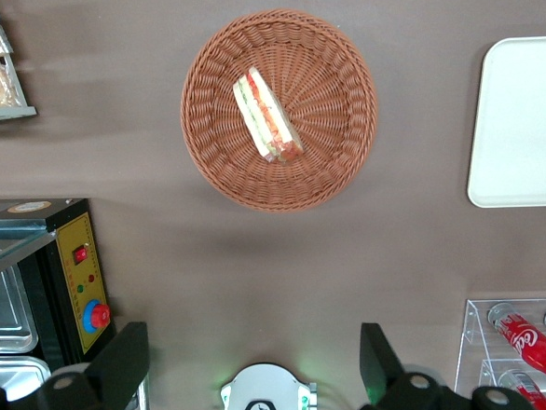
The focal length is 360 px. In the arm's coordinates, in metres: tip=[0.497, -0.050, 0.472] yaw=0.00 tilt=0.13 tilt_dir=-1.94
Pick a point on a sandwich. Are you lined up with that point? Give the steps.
Sandwich: at (267, 119)
Spot straight below the gripper: (287, 166)
Offset right in the image ≈ -0.023 m
Offset up in the image ≈ 0.080 m
Image right, in the arm's axes = (cos(yaw), sin(yaw)) = (cos(0.00), sin(0.00)) = (1.000, 0.000)
Image up, in the arm's axes = (-sin(yaw), cos(yaw)) = (0.000, 1.000)
Move = offset right · image right + offset up · image up = -0.023 · (1.000, 0.000) + 0.080 · (0.000, 1.000) = (-0.023, 0.080) m
New position = tip + move = (0.497, -0.050) + (-0.023, 0.080) = (0.474, 0.030) m
Length of the move = √((-0.023)² + 0.080²) = 0.083 m
Lined up (within 0.02 m)? 0.083 ≥ 0.02, so no
